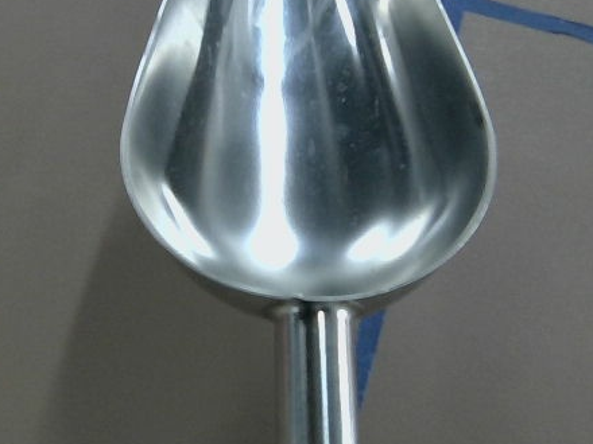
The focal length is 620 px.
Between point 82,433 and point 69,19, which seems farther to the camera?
point 69,19

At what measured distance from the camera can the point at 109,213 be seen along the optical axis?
0.280m

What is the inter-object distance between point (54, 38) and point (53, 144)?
5.7 cm

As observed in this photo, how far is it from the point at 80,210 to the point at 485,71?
0.672 feet

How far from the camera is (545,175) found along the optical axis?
0.969 ft

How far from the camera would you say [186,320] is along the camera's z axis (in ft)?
0.880

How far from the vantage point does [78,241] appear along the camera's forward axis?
0.903ft

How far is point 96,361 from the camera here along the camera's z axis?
0.857 feet

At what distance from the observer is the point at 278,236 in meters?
0.188

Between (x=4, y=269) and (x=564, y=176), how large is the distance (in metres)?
0.258

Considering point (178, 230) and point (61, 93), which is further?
point (61, 93)

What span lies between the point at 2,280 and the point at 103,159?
70mm

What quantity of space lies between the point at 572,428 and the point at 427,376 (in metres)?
0.062

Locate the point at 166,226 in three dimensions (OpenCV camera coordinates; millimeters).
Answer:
(-38, 1, 179)

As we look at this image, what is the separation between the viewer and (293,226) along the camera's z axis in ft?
0.623

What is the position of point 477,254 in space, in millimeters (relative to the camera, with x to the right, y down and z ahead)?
(81, 15, 283)

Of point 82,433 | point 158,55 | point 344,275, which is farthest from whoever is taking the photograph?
point 82,433

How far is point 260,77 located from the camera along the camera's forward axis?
0.701 ft

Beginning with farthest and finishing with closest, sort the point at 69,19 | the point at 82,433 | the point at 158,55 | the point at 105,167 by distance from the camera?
the point at 69,19 > the point at 105,167 > the point at 82,433 > the point at 158,55

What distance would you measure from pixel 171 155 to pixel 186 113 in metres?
0.017

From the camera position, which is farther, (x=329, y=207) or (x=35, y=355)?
(x=35, y=355)

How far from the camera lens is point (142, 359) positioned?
0.262 meters

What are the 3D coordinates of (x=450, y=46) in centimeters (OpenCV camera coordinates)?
(5.0, -5.8, 20.6)
